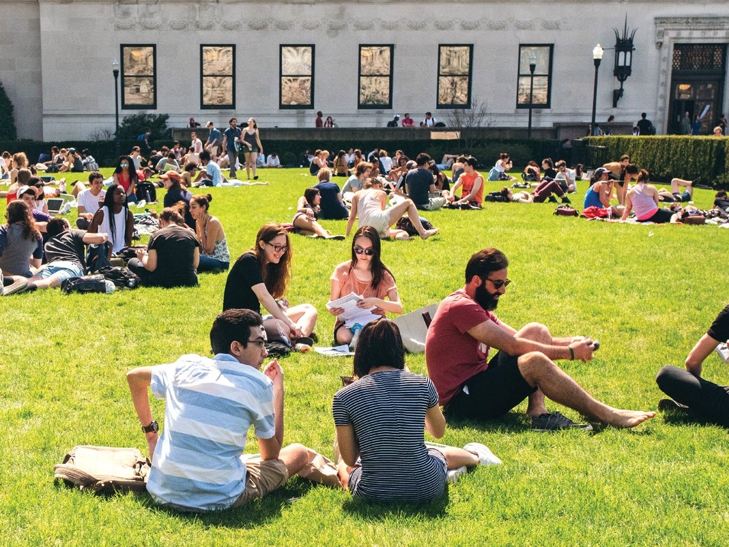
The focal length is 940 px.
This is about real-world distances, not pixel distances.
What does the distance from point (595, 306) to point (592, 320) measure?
614 millimetres

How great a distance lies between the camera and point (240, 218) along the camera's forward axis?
729 inches

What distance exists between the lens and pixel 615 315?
10603mm

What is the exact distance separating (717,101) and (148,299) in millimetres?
37658

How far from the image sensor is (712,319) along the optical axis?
1039cm

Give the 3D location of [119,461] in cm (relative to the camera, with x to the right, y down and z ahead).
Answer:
(-148, 113, 566)

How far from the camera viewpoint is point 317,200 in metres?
18.2

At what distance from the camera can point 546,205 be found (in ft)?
71.6

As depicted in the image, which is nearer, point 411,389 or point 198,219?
point 411,389

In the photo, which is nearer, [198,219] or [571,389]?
[571,389]

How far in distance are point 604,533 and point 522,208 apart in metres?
16.5

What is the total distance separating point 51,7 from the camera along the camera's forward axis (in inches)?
1641

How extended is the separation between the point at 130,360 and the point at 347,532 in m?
4.18

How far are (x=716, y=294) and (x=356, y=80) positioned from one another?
32.6 m

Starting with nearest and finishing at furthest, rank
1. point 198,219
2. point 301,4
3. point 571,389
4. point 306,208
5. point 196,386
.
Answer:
point 196,386 < point 571,389 < point 198,219 < point 306,208 < point 301,4

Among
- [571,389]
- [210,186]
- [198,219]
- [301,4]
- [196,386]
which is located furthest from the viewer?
[301,4]

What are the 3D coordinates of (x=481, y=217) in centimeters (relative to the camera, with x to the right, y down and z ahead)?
(236, -112, 1910)

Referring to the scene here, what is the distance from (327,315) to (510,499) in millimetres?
5267

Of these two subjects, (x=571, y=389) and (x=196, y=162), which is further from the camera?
(x=196, y=162)

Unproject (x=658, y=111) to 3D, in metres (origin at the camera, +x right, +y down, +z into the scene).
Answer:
(13.24, -7.30, 42.78)

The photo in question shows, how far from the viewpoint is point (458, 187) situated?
70.1ft

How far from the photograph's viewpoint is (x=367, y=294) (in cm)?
907

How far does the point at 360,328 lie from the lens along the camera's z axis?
29.4 feet
